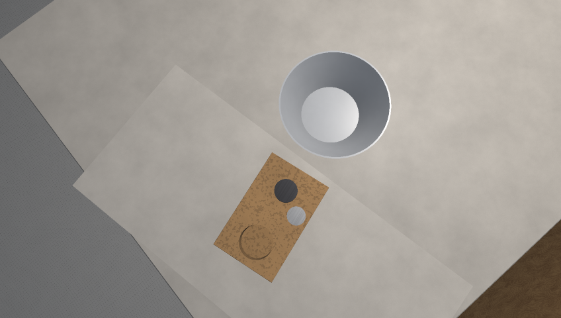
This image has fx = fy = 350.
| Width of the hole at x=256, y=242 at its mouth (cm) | 5 |
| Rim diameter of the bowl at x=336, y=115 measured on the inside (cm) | 15 |
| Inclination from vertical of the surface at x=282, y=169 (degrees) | 90 |
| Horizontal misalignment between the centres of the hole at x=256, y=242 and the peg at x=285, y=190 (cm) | 8 |
